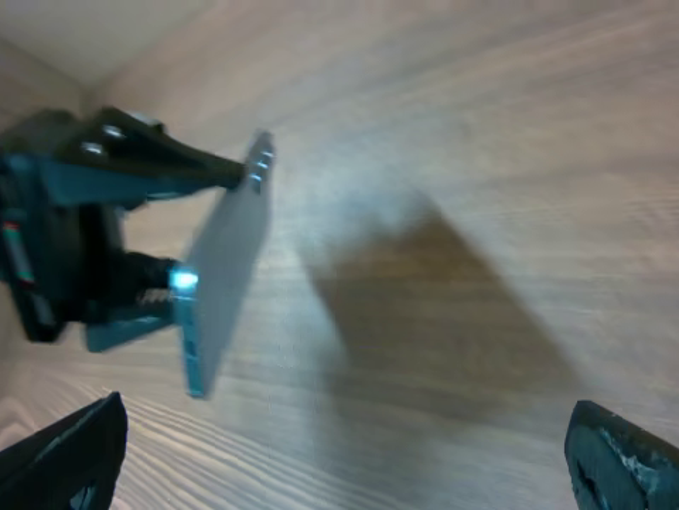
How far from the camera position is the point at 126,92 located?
718 mm

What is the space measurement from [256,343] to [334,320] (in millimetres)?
77

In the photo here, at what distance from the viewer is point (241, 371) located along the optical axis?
35.8cm

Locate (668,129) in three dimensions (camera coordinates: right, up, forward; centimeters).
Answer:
(15.9, 6.1, 21.7)

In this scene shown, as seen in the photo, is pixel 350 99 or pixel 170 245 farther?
pixel 170 245

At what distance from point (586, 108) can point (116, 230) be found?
0.877ft

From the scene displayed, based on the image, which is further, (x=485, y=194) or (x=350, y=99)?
(x=350, y=99)

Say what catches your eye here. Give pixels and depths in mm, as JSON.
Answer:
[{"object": "phone", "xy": [227, 262], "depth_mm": 195}]

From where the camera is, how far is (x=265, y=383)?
33.7 cm

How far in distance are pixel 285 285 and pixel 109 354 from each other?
266mm

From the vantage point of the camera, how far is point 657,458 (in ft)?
0.223

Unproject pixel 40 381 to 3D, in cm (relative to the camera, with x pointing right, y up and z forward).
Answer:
(-38.6, -16.4, 59.3)

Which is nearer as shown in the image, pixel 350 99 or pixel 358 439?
pixel 358 439

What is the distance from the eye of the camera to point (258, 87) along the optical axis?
472 millimetres

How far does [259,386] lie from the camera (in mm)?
340

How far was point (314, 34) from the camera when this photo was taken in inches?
17.22

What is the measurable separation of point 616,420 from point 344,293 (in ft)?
0.786

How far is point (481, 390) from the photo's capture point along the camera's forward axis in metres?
0.237
